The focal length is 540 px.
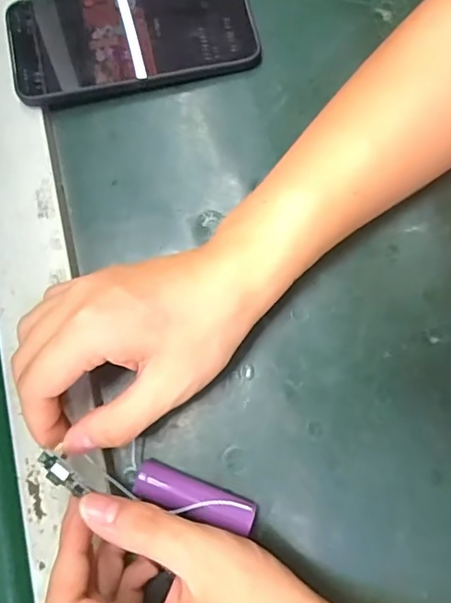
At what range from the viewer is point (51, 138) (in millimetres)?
342

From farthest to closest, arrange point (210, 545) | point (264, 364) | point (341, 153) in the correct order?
point (264, 364), point (341, 153), point (210, 545)

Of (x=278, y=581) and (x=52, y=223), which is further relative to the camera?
(x=52, y=223)

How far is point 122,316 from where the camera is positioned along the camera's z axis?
0.254m

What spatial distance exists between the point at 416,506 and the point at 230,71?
288 millimetres

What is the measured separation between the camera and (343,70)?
0.350 meters

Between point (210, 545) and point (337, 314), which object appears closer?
point (210, 545)

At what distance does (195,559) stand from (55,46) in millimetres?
308

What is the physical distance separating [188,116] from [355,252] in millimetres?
141

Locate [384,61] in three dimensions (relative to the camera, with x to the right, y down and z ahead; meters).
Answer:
(0.090, -0.136, 0.291)

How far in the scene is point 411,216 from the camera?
13.23 inches

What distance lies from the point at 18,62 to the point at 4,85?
0.018 m

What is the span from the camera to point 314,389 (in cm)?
32.3

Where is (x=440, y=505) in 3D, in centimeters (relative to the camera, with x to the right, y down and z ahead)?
(11.8, 11.1, 31.3)

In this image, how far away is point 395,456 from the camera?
0.317 metres

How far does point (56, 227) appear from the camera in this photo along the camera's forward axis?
0.336 m

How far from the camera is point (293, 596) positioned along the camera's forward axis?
25.9cm

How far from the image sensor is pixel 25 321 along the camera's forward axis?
0.981 feet

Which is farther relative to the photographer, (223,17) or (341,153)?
(223,17)

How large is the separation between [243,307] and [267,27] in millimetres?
210

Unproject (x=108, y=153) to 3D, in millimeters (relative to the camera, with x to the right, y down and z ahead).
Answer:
(-77, -97, 346)

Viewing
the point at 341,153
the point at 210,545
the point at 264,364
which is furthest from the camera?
the point at 264,364

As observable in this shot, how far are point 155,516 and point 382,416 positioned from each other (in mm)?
140
